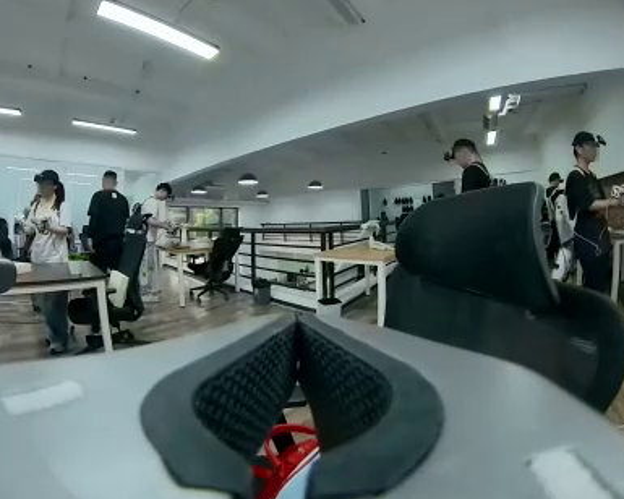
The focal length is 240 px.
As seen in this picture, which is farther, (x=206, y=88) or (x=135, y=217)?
(x=206, y=88)

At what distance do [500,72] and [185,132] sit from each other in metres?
5.54

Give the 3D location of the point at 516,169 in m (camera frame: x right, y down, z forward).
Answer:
(4.476, -1.498, 4.275)

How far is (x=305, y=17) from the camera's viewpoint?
2.07 meters

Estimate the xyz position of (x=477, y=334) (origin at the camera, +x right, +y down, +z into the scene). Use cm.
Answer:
(26.0, 14.5, 35.7)

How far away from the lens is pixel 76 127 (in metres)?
3.36

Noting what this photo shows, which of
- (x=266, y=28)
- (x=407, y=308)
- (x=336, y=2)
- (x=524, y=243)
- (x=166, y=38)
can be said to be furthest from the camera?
(x=266, y=28)

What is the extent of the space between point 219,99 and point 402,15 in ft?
10.98

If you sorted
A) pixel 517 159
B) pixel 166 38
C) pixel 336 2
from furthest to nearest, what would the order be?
pixel 517 159
pixel 336 2
pixel 166 38

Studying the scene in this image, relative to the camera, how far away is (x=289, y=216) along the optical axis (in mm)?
5871

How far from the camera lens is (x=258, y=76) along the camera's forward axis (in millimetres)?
3073

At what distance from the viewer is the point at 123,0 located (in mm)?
1362

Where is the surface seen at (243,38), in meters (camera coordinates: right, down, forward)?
(-0.889, -2.732, 2.360)

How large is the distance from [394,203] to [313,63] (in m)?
3.75

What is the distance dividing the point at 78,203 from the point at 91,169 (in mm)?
771

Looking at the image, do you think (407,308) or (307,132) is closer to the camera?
(407,308)

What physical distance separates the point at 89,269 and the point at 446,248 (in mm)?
2029

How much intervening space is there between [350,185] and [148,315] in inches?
174.82

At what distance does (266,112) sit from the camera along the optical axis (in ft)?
10.12

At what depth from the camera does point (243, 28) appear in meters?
2.18

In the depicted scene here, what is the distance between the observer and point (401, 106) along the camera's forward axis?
2.03 meters

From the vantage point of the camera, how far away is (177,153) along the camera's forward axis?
15.856 ft

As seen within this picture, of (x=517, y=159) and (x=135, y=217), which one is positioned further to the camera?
(x=517, y=159)
